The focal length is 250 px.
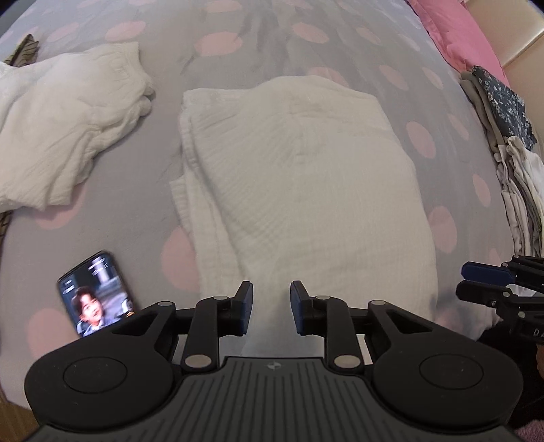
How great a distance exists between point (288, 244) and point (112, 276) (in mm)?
161

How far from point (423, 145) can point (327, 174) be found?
0.809 feet

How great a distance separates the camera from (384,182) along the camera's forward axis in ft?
0.782

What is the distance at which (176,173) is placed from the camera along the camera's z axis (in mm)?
238

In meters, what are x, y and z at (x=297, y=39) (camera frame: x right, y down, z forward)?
(0.041, -0.323, 0.349)

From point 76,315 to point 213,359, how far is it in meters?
0.207

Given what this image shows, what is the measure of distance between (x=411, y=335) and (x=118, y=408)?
0.085 meters

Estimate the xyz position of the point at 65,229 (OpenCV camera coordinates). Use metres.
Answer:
(-0.213, 0.002, 0.194)

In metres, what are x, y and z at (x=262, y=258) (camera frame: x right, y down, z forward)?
(-0.009, 0.024, 0.199)

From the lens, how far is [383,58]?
1.335 ft

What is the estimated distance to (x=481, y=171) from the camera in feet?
1.304

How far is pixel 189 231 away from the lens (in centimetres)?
22.8

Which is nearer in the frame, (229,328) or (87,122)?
(229,328)

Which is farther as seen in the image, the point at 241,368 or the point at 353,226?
the point at 353,226

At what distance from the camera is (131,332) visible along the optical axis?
0.251ft

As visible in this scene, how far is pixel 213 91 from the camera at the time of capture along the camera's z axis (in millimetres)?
260

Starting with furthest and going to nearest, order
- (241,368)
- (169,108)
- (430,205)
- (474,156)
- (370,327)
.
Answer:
(474,156) → (430,205) → (169,108) → (370,327) → (241,368)

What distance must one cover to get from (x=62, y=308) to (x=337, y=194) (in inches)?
11.46

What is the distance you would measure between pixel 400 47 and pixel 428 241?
544 mm

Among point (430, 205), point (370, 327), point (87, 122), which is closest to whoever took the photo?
point (370, 327)

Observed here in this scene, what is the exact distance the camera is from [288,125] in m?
0.235

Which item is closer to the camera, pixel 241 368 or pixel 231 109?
pixel 241 368

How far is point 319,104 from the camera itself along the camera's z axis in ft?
0.835
